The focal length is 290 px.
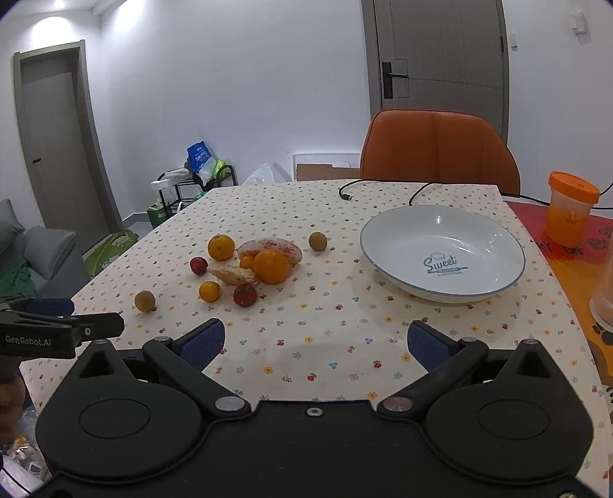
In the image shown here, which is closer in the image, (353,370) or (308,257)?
(353,370)

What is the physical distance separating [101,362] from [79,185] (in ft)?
9.649

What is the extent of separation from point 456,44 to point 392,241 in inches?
64.23

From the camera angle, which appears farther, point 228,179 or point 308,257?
point 228,179

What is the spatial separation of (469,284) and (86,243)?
301.1cm

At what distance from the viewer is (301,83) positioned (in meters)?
1.579

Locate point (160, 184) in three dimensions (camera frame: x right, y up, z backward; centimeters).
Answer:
(-117.9, 52.3, -191.7)

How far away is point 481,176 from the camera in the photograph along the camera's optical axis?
0.693 meters

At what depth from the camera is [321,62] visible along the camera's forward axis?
148.1 centimetres

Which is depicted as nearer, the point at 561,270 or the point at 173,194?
the point at 561,270

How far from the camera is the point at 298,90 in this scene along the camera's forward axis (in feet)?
5.276

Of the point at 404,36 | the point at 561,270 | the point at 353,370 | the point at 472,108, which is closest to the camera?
the point at 353,370

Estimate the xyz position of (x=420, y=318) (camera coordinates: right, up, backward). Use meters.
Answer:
(0.106, -0.065, -0.269)

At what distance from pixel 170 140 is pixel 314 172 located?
1.261 m

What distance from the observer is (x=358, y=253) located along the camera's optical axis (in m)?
0.378

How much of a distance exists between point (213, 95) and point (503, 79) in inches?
76.24

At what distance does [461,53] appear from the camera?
1.211 metres

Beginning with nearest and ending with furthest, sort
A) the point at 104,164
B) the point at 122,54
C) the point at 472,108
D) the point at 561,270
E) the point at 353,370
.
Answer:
the point at 353,370, the point at 561,270, the point at 472,108, the point at 122,54, the point at 104,164

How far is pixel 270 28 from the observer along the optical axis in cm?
140.3

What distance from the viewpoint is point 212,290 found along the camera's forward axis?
31.3 centimetres

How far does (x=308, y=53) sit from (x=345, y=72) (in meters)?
0.271

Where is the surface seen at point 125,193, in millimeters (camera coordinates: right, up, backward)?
(-1934, 613, -2411)

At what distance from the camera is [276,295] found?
0.323 meters
